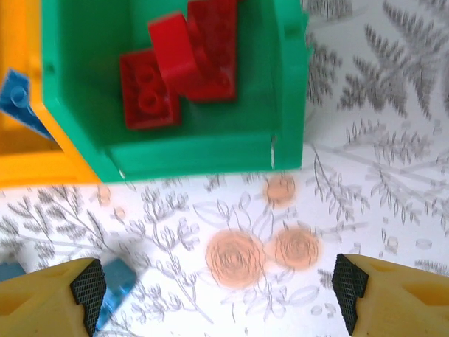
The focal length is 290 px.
The side offset from the fingertips to the green bin at <199, 157> works out to 9 mm left.
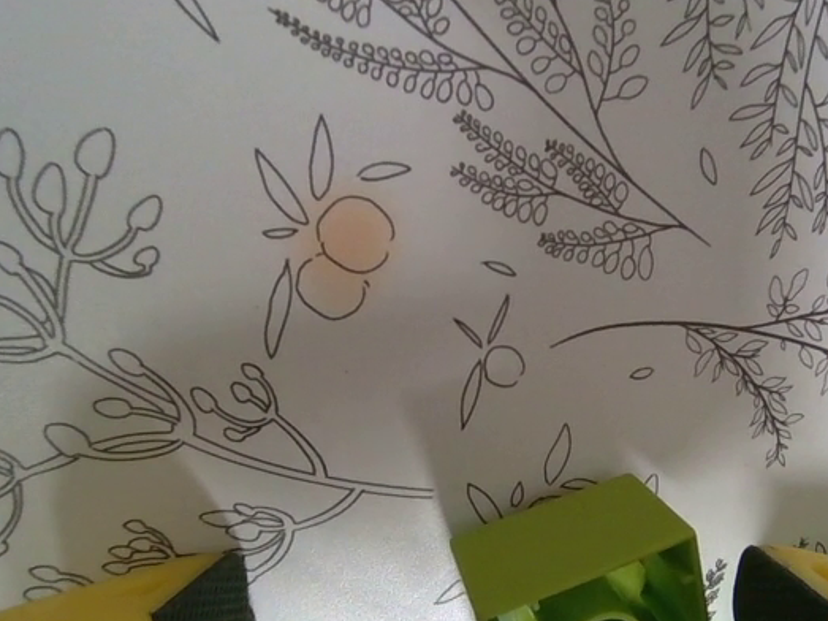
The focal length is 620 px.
The side offset from the fingertips to the upside-down lime green lego at <594, 605> works out to 14 mm right.
